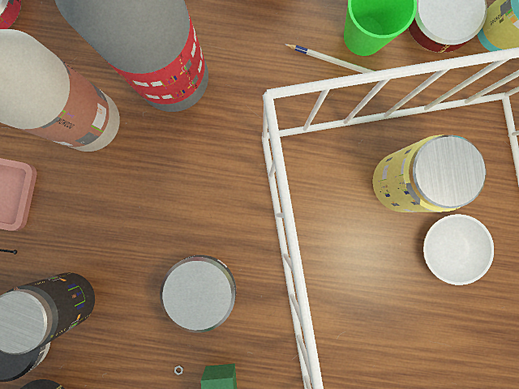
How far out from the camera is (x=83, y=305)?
1.691ft

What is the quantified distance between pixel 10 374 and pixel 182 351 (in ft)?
0.62

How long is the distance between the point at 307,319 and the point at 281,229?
20.6 cm

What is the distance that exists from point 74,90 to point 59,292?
0.663 feet

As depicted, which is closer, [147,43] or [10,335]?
[147,43]

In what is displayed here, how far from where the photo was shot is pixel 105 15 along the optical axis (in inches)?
12.50

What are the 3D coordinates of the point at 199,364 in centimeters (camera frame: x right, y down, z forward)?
(-7.2, 20.1, 55.6)

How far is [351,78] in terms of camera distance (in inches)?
14.31

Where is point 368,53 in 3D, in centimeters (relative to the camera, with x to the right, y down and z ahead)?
(13.0, -16.8, 56.2)

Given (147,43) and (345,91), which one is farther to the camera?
(345,91)

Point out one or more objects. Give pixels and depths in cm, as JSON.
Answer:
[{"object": "pencil", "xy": [329, 58], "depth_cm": 56.5}, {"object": "cup", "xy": [375, 23], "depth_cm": 56.9}]

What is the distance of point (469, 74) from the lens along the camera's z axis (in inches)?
22.48

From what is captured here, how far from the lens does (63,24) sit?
1.880 feet

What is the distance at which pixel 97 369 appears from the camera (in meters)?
0.56

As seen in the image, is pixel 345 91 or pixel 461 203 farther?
pixel 345 91

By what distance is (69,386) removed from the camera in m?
0.56

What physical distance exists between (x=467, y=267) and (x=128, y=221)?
405 millimetres

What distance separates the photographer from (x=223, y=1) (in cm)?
57.4
